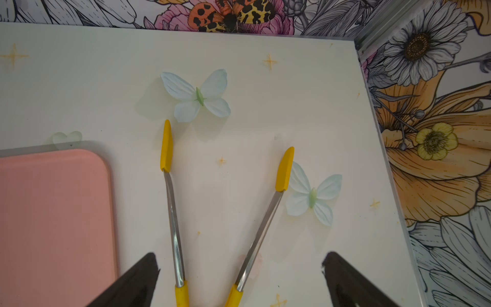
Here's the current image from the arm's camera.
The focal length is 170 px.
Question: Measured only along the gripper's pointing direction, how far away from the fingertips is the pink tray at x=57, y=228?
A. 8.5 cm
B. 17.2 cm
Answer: A.

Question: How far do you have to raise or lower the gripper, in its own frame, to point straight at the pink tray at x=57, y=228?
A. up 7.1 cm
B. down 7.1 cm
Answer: B.

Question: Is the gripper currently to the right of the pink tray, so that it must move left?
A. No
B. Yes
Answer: B.

